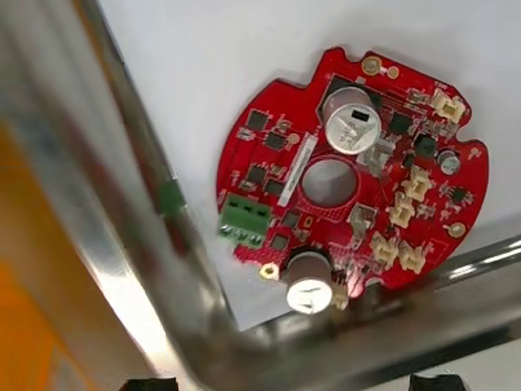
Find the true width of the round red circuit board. approximately 9.0 cm
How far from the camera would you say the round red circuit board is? approximately 17.3 cm
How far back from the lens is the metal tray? approximately 18.7 cm
